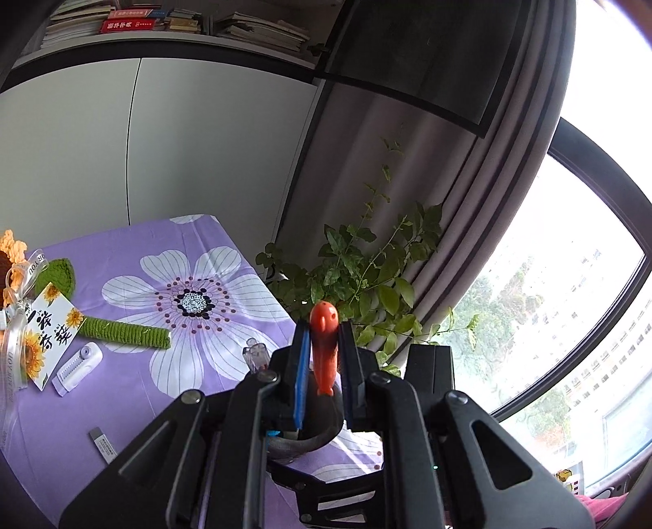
[INFO] the purple flowered tablecloth @ [134, 391] range from camera: 6.7 inches
[INFO] nearer of the green stem @ [122, 331] and the orange fish-shaped highlighter @ [324, 345]: the orange fish-shaped highlighter
[INFO] point [318, 93] ↔ point [503, 379] distance: 52.7 inches
[INFO] closest to lens, point [503, 379] or point [356, 468]: point [356, 468]
[INFO] point [514, 287] observed depth: 28.6 inches
[INFO] point [293, 298] observed depth: 24.9 inches
[INFO] point [157, 222] compared to point [146, 156], nearer: point [157, 222]
